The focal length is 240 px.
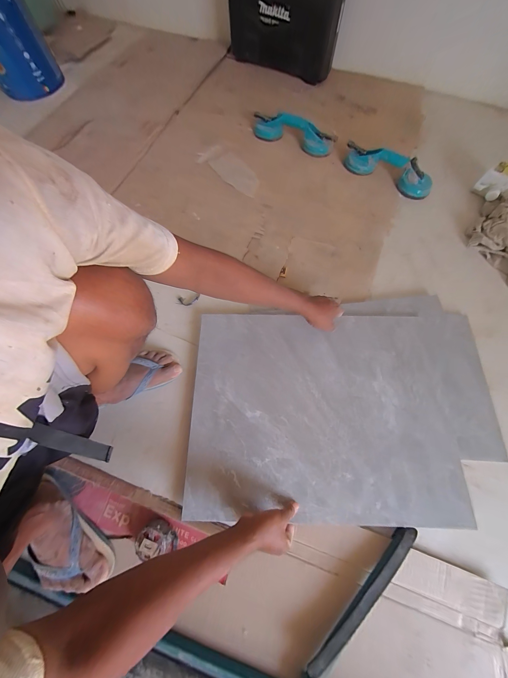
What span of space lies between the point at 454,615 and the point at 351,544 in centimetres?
20.8

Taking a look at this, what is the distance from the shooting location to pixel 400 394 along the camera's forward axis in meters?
0.56

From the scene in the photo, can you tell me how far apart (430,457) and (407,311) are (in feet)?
1.18

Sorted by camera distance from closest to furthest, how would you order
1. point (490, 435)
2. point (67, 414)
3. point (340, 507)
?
point (67, 414), point (340, 507), point (490, 435)

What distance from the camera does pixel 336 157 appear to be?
0.88 m

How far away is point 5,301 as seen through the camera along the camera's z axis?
0.16 metres

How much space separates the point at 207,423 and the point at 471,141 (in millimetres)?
1566

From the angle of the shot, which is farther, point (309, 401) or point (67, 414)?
point (309, 401)

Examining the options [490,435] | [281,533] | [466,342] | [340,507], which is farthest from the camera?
[466,342]

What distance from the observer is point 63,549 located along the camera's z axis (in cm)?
44.8

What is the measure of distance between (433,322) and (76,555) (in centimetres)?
96.1

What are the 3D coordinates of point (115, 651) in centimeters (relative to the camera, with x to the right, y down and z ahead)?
(-14.3, 32.2, 24.3)

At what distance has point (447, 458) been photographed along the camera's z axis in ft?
1.71

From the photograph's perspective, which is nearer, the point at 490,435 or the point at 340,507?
the point at 340,507

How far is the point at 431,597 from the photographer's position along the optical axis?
1.499ft

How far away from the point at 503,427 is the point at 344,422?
0.39 metres

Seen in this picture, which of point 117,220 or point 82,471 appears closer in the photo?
point 117,220

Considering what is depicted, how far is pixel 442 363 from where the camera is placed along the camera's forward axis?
59.4 cm

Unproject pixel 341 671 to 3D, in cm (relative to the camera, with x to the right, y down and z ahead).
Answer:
(15.6, 59.2, 42.0)

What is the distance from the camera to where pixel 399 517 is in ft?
1.58

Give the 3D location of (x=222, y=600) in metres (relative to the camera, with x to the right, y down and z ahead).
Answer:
(-0.061, 0.509, 0.459)

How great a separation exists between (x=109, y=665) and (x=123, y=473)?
336 mm

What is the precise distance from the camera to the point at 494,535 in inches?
19.19
